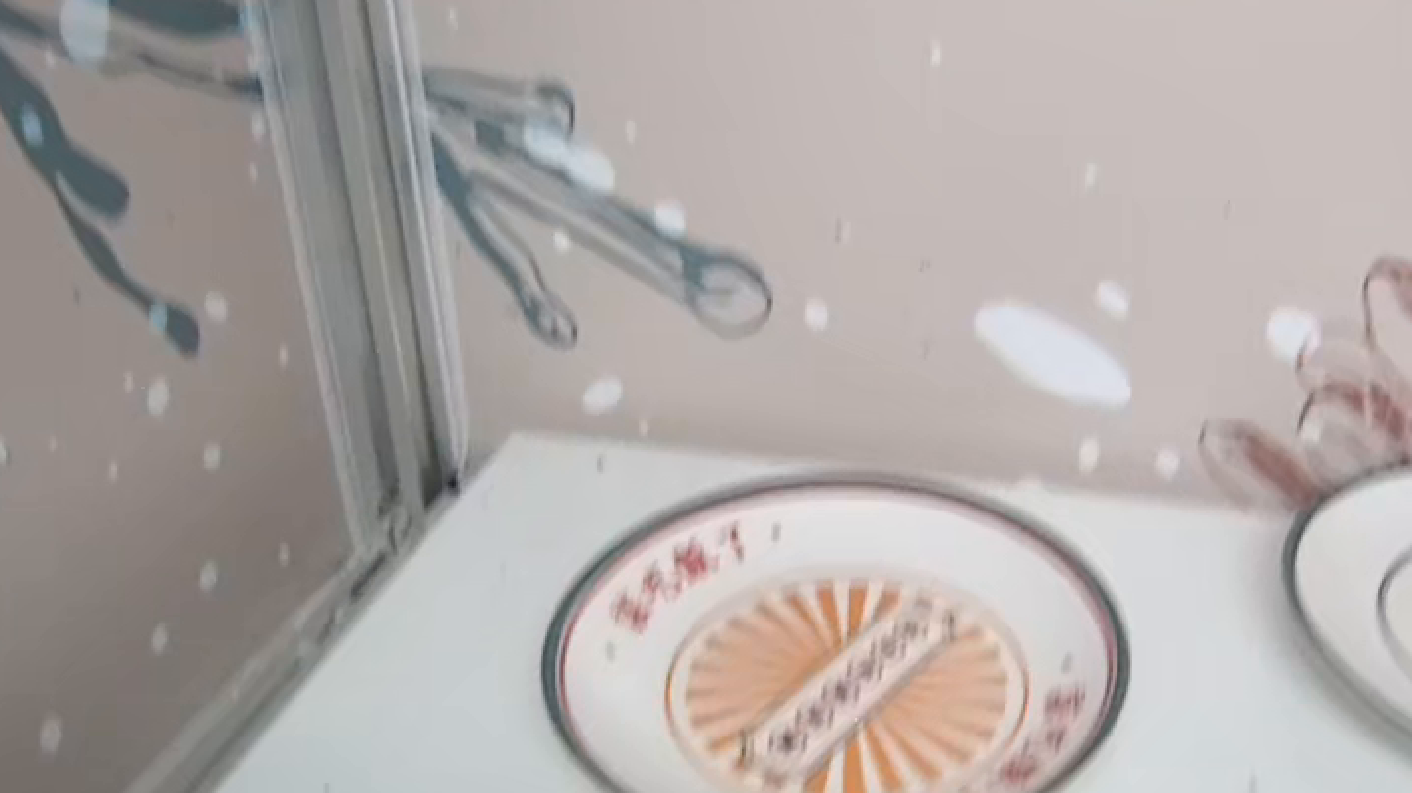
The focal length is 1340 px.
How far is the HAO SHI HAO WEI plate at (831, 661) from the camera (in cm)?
41.4
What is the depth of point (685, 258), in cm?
53.6
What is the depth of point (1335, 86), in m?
0.47
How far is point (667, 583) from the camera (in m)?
0.46
